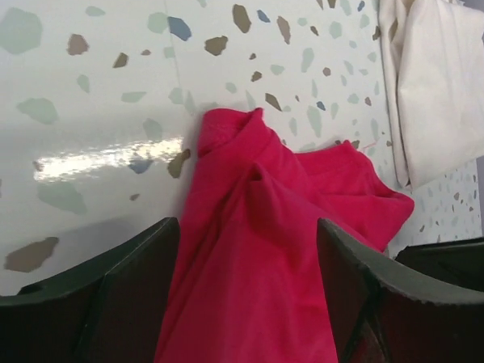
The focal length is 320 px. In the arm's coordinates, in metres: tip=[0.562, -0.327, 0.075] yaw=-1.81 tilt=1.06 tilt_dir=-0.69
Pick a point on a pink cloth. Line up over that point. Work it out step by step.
Pink cloth: at (246, 297)
Going straight down, the gripper lands at: (205, 217)
Error right in the image ≈ 0.024 m
Error up in the image ≈ -0.048 m
Image right, in the arm's axes = (cos(yaw), sin(yaw)) = (cos(-1.81), sin(-1.81)) = (-0.237, -0.972)
Image up, in the arm's axes = (-sin(yaw), cos(yaw)) = (0.972, -0.237)
Move = error right × image right + error up × image up = 0.024 × (-0.237, -0.972) + (-0.048) × (0.972, -0.237) = (-0.052, -0.012) m
Goal = tip + move = (0.562, -0.327) + (-0.052, -0.012) = (0.510, -0.339) m
Length of the move = √((-0.052)² + (-0.012)²) = 0.053 m
Lined up to begin with (within 0.02 m)? 0.053 ≥ 0.02, so no
